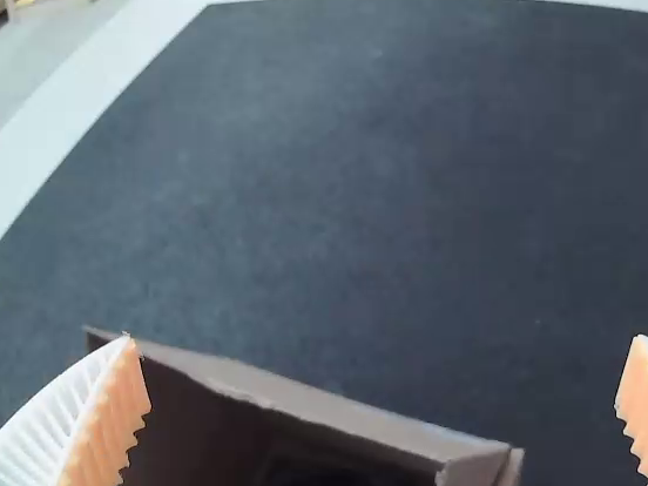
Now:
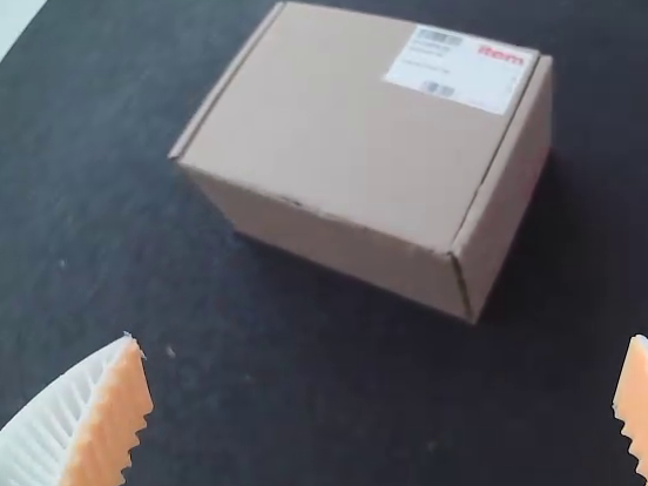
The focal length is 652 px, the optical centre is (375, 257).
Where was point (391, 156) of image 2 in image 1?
out of view
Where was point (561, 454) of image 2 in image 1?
out of view
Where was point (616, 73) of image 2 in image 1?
[595, 400]
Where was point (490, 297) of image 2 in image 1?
out of view
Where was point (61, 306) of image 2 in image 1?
out of view
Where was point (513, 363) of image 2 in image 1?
out of view
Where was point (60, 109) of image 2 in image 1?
[9, 395]
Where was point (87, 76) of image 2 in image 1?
[34, 363]
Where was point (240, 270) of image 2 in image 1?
out of view
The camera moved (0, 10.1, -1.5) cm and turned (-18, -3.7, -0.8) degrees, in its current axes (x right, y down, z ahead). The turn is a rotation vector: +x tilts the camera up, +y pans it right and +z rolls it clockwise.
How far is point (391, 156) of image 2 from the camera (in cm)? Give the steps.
In image 1: out of view, so can't triangulate
Depth by eye ~ 30.6 cm
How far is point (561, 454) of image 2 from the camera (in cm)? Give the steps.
In image 1: out of view, so can't triangulate
Depth by eye ~ 31.5 cm
